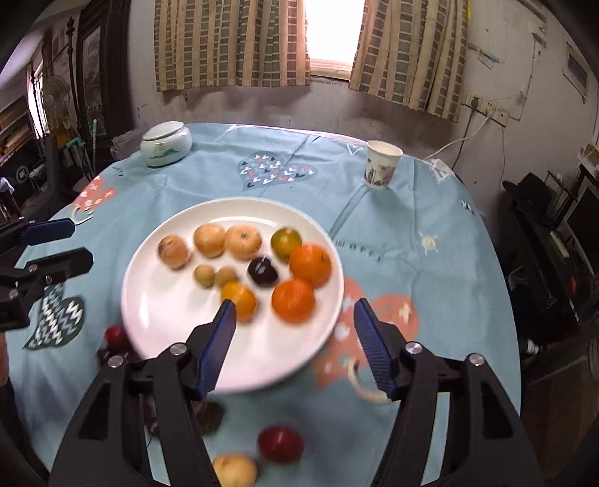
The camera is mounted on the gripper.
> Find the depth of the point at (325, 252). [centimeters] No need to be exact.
25 centimeters
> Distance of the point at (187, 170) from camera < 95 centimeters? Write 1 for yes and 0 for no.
1
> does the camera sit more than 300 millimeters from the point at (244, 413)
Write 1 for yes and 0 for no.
0
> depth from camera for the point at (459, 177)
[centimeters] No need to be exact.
89 centimeters
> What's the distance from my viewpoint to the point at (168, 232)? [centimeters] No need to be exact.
28 centimeters
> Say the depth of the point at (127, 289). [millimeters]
210 millimeters
